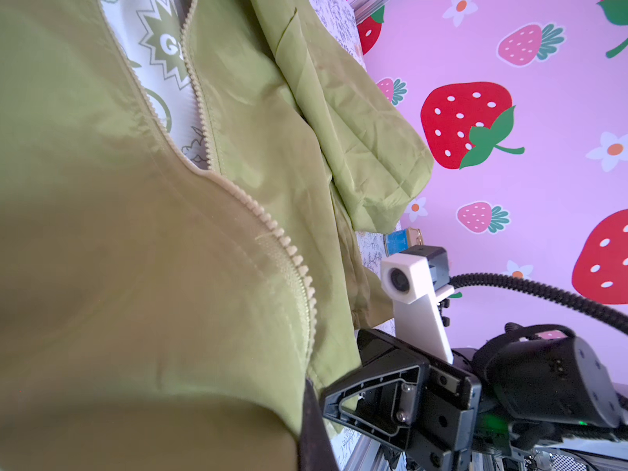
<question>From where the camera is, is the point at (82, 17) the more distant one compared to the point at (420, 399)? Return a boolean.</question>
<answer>False</answer>
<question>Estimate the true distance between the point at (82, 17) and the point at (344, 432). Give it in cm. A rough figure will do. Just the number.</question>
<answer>39</answer>
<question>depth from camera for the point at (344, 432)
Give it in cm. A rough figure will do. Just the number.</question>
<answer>30</answer>
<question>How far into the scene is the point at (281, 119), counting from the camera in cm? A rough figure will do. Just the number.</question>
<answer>25</answer>
